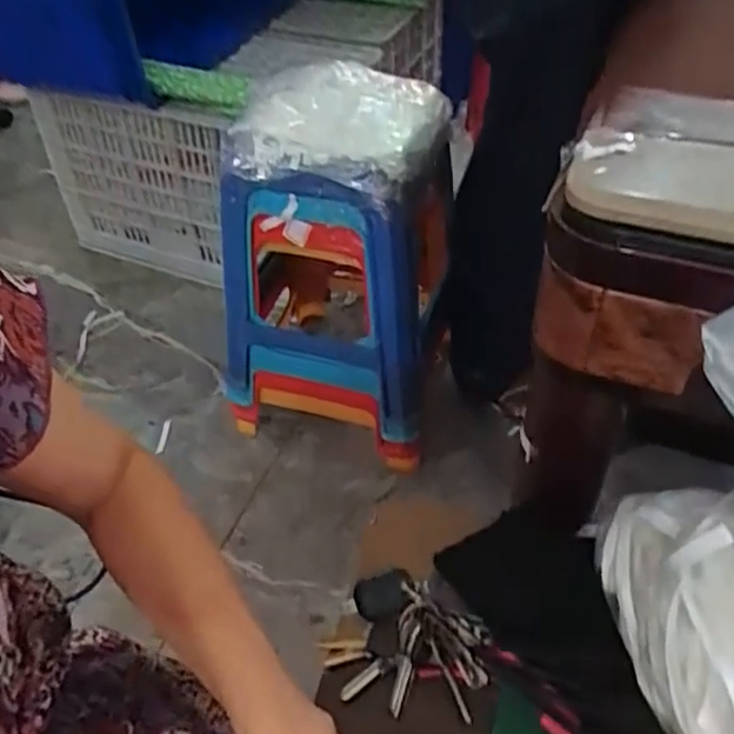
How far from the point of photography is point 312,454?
1.224 metres

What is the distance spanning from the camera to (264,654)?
14.89 inches

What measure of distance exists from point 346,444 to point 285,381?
154mm

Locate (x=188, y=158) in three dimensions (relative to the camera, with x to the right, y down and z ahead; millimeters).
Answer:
(-368, -431, 1451)

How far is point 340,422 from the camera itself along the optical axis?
1179 millimetres

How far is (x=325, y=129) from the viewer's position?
1022mm

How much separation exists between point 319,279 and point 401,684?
1.091 metres

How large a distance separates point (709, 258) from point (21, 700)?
0.425 m

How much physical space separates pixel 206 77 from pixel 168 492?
3.749ft

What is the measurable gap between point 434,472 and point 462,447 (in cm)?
7.7

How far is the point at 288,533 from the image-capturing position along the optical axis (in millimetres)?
1246

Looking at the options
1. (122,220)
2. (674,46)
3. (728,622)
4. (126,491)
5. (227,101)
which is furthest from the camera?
(122,220)

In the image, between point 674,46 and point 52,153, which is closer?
point 674,46

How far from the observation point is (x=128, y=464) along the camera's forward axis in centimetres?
44.3

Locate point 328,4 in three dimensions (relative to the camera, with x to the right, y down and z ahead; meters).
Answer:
(-0.099, -0.943, 1.827)

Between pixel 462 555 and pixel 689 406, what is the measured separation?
7.22 inches

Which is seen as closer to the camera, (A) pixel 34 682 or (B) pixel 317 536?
(A) pixel 34 682

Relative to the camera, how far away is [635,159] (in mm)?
408

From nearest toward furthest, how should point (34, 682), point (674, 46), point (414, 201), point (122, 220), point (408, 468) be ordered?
point (34, 682) < point (674, 46) < point (414, 201) < point (408, 468) < point (122, 220)

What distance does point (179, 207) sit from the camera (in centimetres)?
153.6

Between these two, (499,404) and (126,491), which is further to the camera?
(499,404)

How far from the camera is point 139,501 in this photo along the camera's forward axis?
43.0 cm

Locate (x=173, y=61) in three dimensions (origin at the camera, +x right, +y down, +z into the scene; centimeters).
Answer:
(-36.8, -58.1, 133.8)
